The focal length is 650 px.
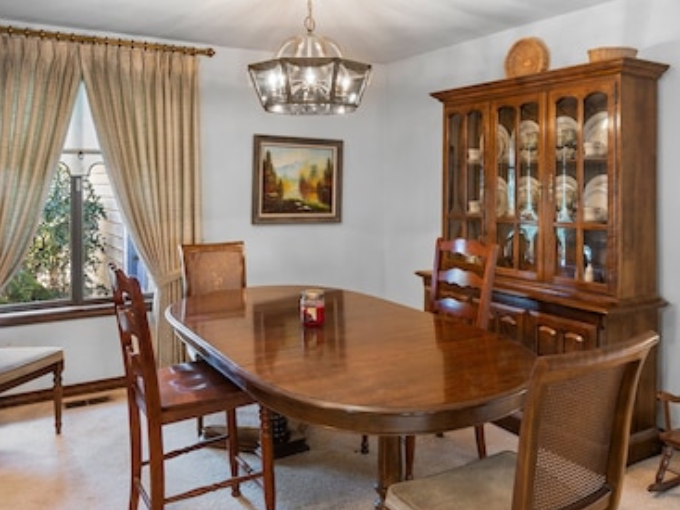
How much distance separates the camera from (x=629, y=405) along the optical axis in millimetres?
1703

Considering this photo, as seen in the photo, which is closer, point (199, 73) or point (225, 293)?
point (225, 293)

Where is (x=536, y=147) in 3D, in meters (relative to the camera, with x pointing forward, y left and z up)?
(3.62, -1.13, 0.62)

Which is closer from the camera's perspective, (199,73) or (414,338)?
(414,338)

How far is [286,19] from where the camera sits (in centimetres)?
387

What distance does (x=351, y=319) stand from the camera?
9.63ft

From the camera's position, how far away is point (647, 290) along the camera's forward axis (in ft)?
10.8

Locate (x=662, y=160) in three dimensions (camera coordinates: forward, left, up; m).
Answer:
(3.29, -1.71, 0.50)

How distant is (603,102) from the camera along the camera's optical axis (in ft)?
10.5

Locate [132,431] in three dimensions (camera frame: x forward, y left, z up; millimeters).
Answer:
(2721, 801, -678)

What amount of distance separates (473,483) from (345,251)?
137 inches

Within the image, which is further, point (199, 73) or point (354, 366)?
point (199, 73)

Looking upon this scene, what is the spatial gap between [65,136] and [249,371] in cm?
279

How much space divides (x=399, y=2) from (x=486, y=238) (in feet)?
4.94

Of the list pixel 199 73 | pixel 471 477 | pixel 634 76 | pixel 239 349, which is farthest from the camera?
pixel 199 73

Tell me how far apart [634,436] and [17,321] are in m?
3.68

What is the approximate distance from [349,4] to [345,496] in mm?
2498

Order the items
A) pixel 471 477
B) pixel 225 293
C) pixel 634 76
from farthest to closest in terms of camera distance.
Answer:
1. pixel 225 293
2. pixel 634 76
3. pixel 471 477

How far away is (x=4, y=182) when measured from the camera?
4.15 meters

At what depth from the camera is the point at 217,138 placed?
481 cm

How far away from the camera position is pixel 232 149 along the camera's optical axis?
487 cm

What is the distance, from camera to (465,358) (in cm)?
227

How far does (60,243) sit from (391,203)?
2.48 m
